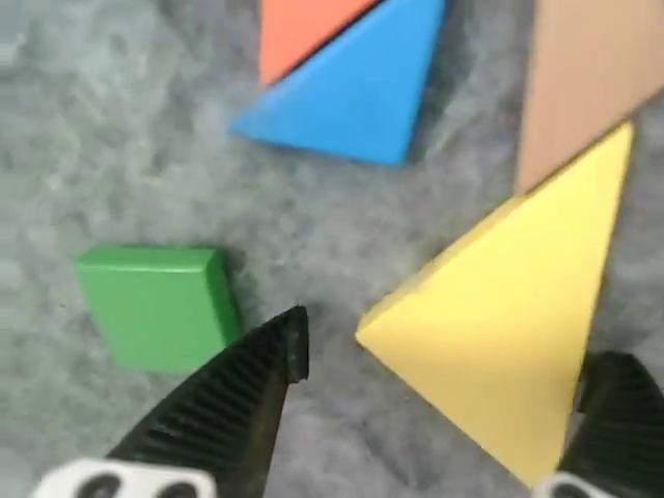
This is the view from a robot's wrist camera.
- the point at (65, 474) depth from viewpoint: 7.0 centimeters.
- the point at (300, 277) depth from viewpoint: 11.4 centimeters.
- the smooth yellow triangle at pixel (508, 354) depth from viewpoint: 10.6 centimeters.
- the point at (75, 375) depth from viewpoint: 14.9 centimeters.
